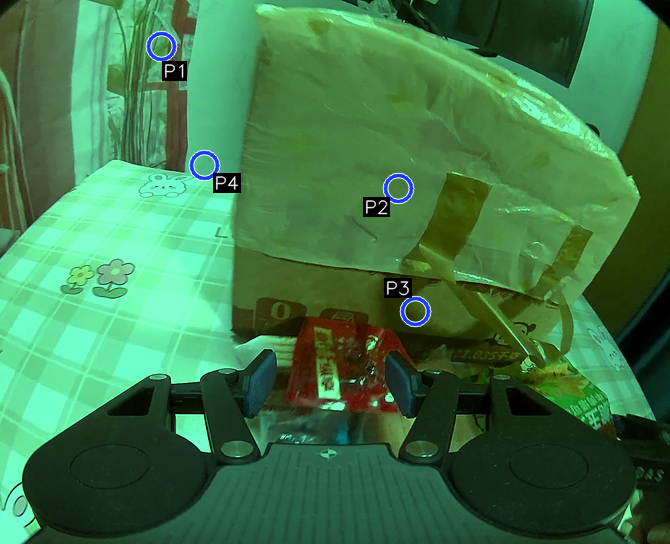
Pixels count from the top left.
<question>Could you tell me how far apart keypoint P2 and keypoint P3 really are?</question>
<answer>10 cm or so.</answer>
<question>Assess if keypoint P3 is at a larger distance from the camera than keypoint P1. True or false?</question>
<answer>false</answer>
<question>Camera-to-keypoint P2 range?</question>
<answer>About 15 cm from the camera.</answer>
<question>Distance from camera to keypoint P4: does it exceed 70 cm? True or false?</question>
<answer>true</answer>
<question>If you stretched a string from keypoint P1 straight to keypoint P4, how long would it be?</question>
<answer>I get 66 cm.</answer>
